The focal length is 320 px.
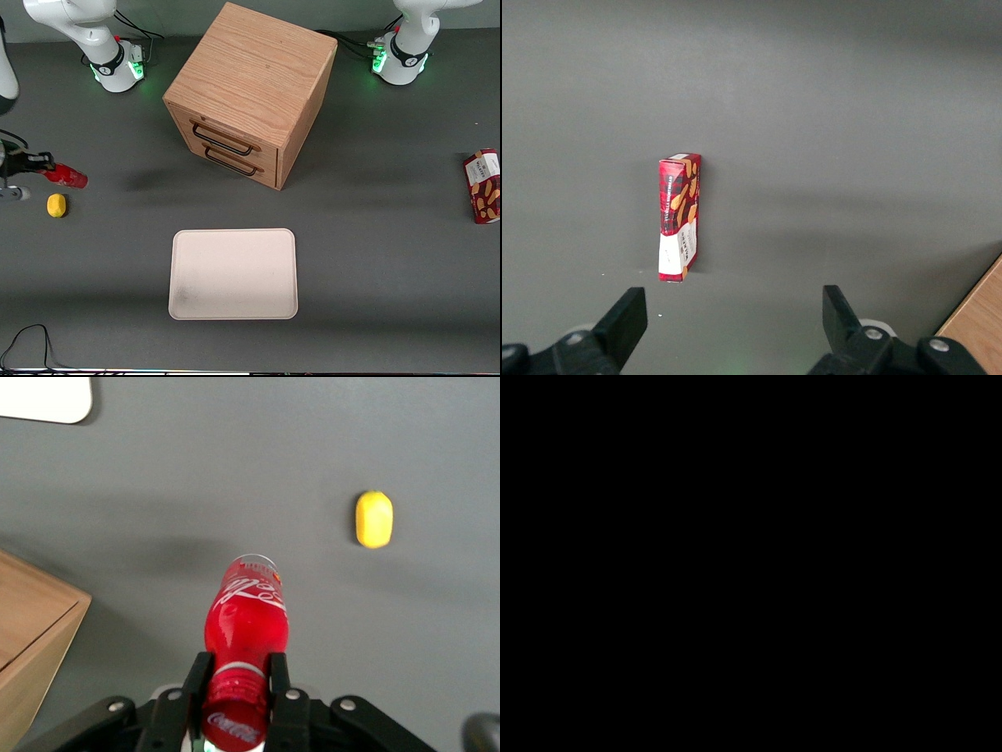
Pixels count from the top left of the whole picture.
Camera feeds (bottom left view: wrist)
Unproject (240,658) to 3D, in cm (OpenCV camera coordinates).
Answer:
(-0.4, 4.2, 14.1)

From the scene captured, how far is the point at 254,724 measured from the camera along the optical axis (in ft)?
0.380

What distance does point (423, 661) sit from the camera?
0.578 meters

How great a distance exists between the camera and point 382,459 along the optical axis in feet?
1.422

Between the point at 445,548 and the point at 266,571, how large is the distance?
395mm

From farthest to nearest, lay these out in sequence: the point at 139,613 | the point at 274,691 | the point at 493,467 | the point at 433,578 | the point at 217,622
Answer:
the point at 139,613, the point at 433,578, the point at 493,467, the point at 217,622, the point at 274,691

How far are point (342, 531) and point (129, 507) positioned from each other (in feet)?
1.059

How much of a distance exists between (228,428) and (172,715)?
39.9 cm

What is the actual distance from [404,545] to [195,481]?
331 mm

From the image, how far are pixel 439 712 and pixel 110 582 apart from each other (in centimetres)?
68.0

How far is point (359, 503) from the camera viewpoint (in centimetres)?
44.1

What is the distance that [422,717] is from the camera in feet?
2.095

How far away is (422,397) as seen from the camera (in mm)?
399

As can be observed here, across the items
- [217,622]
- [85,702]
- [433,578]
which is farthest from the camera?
[85,702]

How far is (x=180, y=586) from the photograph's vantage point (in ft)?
1.735

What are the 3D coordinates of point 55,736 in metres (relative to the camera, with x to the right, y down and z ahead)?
(-0.055, 0.049, 0.091)

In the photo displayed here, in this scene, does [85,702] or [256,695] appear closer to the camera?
[256,695]

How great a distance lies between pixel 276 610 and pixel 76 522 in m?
0.430

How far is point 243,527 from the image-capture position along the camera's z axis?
48.3 cm

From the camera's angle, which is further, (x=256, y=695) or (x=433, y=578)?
(x=433, y=578)

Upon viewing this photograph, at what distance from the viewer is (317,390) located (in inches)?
15.77

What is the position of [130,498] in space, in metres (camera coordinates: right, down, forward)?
(-0.177, -0.097, 0.470)
